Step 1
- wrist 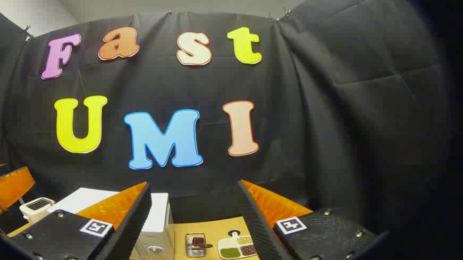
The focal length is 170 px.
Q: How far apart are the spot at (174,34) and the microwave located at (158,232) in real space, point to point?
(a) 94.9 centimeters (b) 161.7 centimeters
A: a
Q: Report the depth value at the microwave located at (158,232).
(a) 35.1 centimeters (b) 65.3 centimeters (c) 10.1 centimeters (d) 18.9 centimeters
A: a
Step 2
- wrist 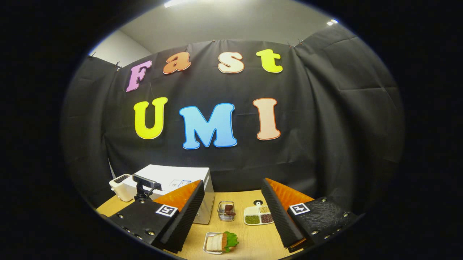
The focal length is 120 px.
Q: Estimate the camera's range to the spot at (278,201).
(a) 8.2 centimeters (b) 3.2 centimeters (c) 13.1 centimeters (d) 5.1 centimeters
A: a
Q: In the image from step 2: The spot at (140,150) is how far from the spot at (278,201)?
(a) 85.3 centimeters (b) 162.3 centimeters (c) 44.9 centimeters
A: a
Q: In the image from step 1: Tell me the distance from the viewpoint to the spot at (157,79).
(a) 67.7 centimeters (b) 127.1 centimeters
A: a
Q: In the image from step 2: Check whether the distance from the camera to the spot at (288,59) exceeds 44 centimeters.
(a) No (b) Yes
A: b
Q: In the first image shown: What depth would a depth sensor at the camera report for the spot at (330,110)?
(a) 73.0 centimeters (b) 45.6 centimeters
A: a
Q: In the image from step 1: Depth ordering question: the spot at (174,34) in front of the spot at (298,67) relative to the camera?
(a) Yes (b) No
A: a
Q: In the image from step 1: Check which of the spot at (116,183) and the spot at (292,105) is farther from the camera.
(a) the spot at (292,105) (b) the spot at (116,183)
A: a
